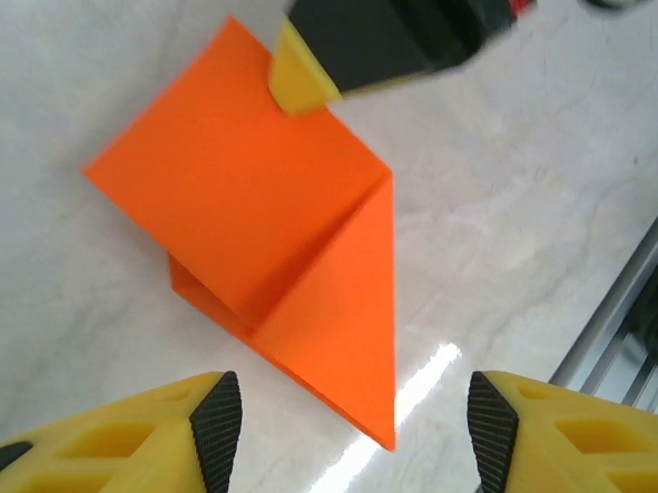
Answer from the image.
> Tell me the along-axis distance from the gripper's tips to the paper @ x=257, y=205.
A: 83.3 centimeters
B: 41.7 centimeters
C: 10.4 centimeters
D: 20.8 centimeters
C
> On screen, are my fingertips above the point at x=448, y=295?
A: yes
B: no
B
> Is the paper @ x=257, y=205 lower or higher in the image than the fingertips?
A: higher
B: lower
A
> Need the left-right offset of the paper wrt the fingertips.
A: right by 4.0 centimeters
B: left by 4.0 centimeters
B
